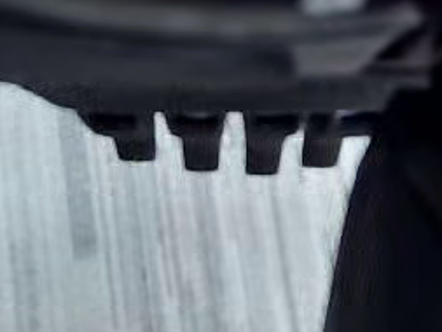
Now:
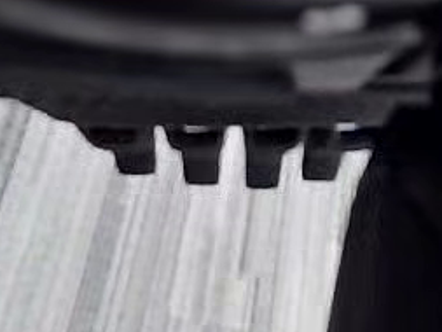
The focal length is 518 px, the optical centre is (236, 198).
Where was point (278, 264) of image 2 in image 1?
hidden
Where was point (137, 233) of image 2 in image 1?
hidden
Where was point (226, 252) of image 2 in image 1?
hidden
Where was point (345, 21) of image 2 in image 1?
moved
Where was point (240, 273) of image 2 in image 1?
hidden
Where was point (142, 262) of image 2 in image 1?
hidden
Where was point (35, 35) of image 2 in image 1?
on the gripper
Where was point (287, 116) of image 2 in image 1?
on the gripper
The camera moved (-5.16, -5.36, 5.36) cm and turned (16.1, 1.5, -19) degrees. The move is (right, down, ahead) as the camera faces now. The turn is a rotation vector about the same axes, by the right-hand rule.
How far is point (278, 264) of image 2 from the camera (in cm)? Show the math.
Same point in image 1: hidden, so can't triangulate
Estimated depth ~ 72.3 cm
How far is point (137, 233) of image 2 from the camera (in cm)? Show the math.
Same point in image 1: hidden, so can't triangulate
Estimated depth ~ 55.6 cm
